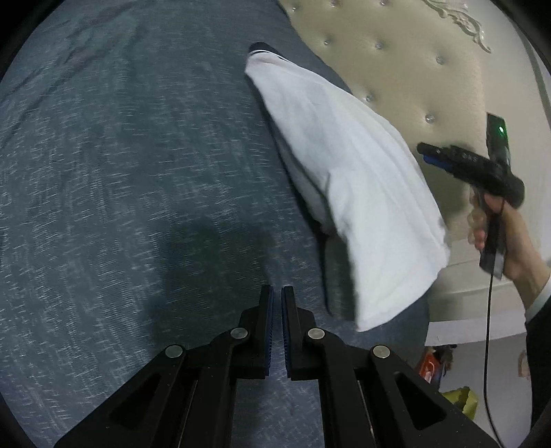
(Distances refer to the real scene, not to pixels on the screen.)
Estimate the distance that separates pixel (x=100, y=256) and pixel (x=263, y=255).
140 millimetres
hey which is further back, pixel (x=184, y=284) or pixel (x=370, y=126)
Pixel (x=370, y=126)
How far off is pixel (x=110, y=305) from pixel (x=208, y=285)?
82 millimetres
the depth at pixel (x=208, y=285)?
156 millimetres
